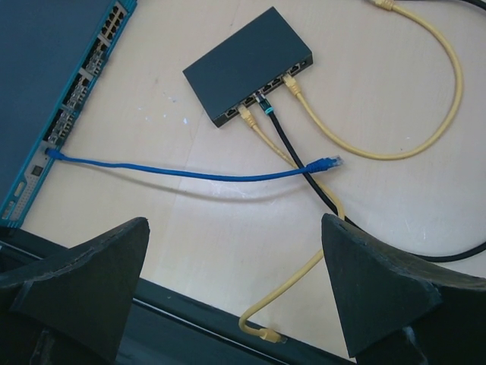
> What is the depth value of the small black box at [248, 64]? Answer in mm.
Depth: 401 millimetres.
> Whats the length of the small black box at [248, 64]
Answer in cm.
15.4 centimetres.
